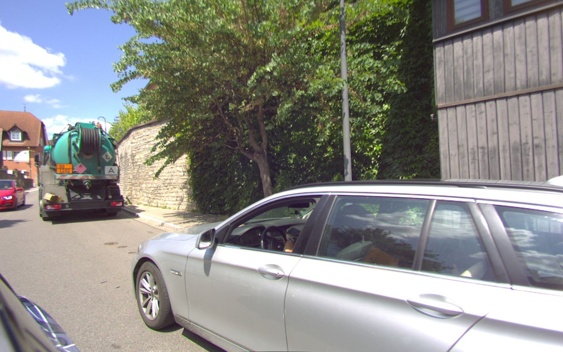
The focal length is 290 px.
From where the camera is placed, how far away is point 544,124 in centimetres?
388

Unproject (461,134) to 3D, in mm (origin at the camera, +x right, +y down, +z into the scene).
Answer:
(2831, -607, 4498)

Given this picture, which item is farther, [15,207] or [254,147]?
[15,207]

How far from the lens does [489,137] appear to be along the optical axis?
4.22 metres

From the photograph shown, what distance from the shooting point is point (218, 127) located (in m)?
10.6

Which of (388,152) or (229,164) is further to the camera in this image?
(229,164)

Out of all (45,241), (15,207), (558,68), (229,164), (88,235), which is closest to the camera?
(558,68)

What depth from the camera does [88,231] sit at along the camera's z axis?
851 centimetres

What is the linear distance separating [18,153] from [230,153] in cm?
4965

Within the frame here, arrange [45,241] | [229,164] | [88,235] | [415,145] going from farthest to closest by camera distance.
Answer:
[229,164] → [88,235] → [45,241] → [415,145]

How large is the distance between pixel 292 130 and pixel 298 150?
63cm

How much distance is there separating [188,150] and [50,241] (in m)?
4.19

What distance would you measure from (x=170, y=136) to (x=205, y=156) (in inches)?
69.9

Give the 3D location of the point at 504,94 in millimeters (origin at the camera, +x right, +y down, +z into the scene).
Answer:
(3228, -1110, 4147)

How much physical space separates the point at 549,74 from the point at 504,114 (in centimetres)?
68

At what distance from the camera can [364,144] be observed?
7359 mm

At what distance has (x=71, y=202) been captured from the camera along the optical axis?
925 cm

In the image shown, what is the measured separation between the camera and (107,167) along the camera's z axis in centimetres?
928

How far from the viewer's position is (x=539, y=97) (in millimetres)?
3900

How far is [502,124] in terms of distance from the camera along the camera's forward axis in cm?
416

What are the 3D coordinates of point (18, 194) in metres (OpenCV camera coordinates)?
(-12.77, 0.94, 14.48)

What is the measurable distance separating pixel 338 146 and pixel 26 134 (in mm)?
54179
